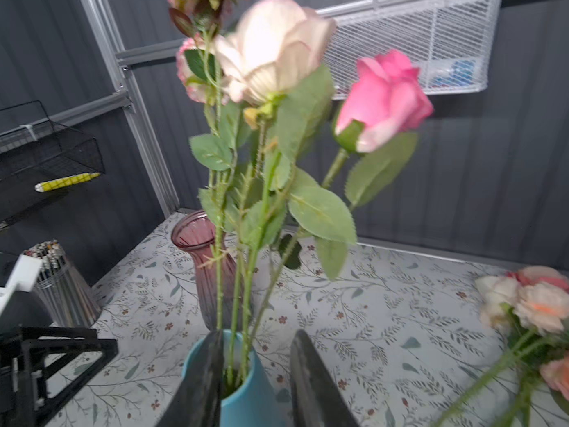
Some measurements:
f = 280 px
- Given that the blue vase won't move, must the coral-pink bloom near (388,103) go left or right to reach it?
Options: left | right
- left
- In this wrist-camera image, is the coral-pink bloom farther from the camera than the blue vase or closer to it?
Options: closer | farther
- closer
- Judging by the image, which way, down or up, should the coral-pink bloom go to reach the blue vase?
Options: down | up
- down
